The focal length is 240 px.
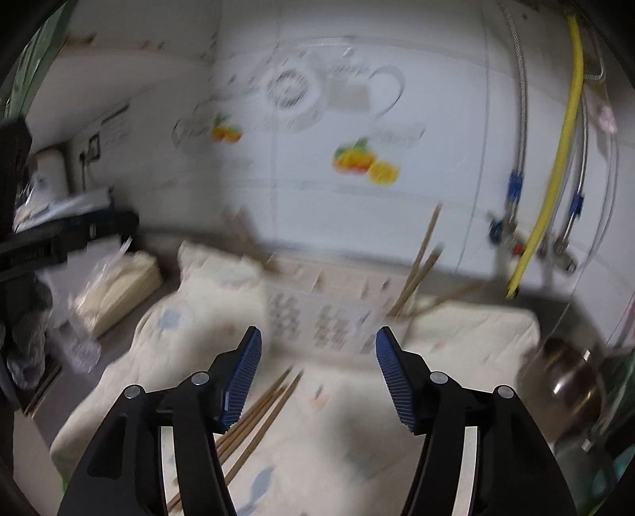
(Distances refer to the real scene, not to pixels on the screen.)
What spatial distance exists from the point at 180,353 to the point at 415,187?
1.475ft

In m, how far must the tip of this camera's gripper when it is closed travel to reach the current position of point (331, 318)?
0.161

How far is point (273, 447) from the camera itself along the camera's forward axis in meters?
0.229

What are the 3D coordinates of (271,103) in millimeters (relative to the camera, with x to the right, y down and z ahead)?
(-71, -263, 316)

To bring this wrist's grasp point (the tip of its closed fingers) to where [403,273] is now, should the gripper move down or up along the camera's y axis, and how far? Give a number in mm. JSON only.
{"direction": "up", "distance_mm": 32}

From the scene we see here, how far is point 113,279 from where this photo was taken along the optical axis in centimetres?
39.8

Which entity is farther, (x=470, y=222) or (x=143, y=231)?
(x=143, y=231)

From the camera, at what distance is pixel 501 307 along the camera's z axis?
1.149ft

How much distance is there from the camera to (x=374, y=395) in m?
0.297

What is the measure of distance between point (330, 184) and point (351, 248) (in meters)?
0.112

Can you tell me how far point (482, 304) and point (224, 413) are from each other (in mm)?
440

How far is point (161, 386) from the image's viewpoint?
0.278 meters

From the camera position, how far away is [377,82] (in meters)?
0.265

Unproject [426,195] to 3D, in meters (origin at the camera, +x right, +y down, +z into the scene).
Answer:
(0.166, -0.112, 0.331)

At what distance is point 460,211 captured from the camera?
0.325m

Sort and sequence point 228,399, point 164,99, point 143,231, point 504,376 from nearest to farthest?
point 228,399 → point 504,376 → point 164,99 → point 143,231

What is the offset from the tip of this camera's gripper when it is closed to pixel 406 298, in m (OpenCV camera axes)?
(0.109, -0.002, 0.155)

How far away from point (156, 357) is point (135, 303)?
0.188 m

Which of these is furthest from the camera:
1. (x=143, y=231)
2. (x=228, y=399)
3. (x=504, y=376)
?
(x=143, y=231)

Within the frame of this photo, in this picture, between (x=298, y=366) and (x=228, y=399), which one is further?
(x=298, y=366)

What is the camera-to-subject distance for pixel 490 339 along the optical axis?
1.151 feet

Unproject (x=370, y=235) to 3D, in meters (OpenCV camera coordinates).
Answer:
(0.087, -0.056, 0.389)

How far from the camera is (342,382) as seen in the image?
0.317 meters

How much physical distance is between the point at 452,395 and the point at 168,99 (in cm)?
58.7

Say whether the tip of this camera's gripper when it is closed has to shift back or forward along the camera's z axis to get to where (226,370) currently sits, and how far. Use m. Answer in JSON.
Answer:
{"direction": "back", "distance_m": 0.049}

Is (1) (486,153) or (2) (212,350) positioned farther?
(2) (212,350)

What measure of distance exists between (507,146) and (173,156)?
0.605 meters
